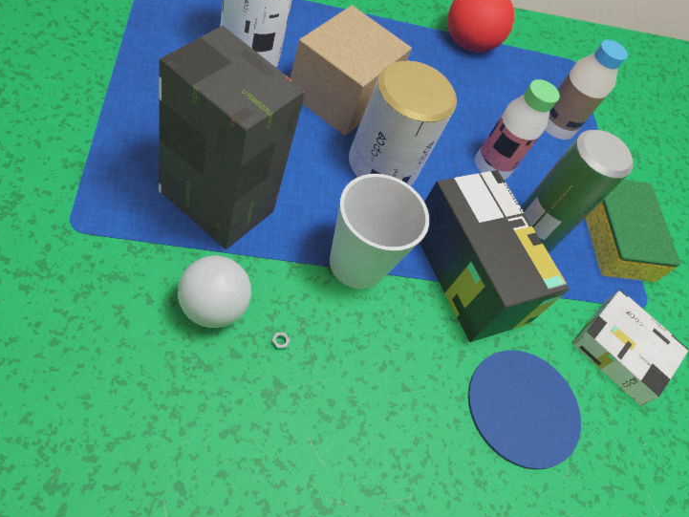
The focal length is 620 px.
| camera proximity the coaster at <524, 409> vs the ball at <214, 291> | the ball |
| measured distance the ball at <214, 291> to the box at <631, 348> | 0.376 m |
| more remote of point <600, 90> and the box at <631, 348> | point <600, 90> |
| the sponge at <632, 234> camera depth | 0.623 m |
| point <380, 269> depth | 0.516 m |
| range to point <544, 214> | 0.580 m |
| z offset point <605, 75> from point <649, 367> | 0.102 m |
